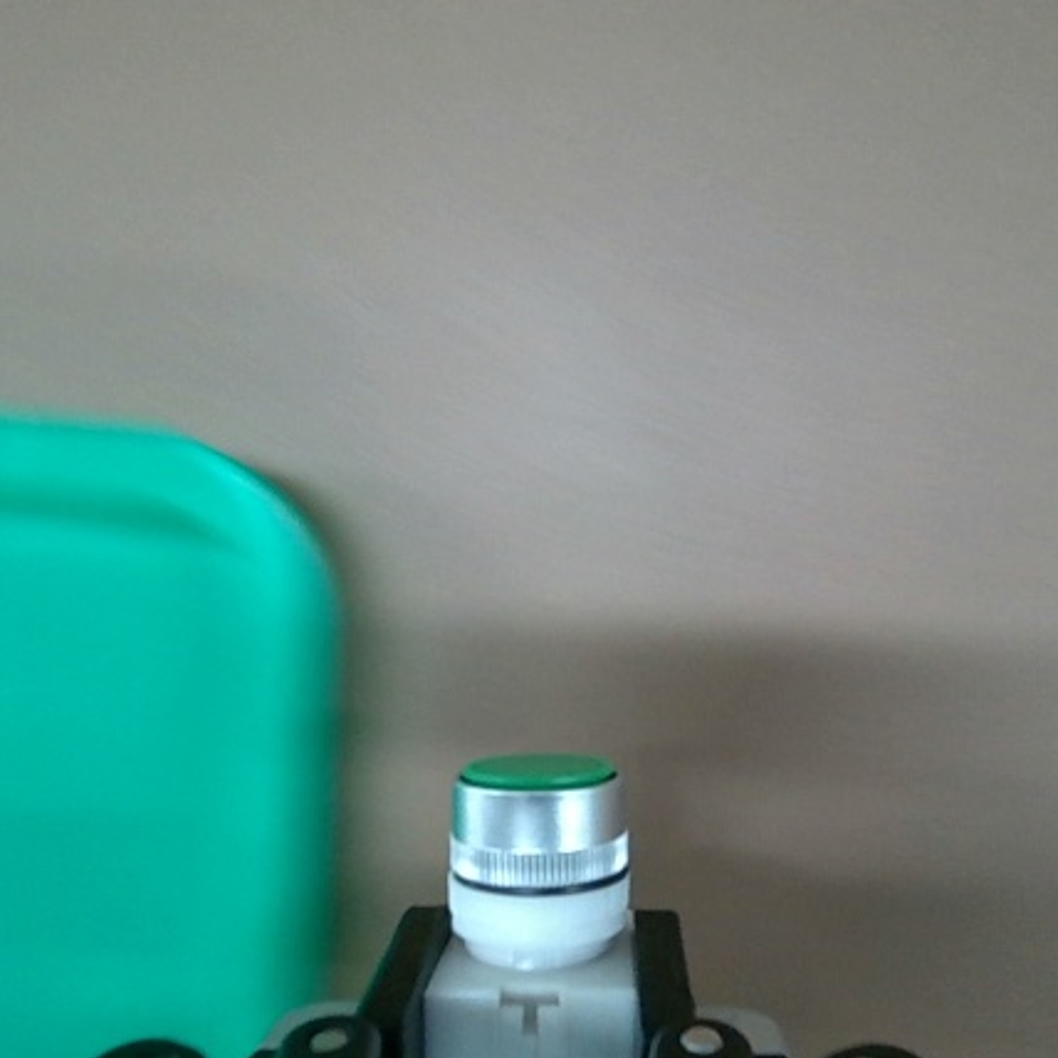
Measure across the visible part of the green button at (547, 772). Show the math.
Real span ≈ 2.4 cm
Edge pixels: (463, 772), (616, 772)
Apparent span = 616 - 463 = 153 px
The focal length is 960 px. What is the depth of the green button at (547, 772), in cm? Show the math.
Distance = focal length * real span / apparent span = 960 * 2.4 / 153 = 15.1 cm
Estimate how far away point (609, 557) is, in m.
0.218
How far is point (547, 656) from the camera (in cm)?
22.1
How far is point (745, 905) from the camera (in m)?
0.224
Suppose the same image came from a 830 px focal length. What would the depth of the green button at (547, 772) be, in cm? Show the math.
Distance = focal length * real span / apparent span = 830 * 2.4 / 153 = 13.0 cm
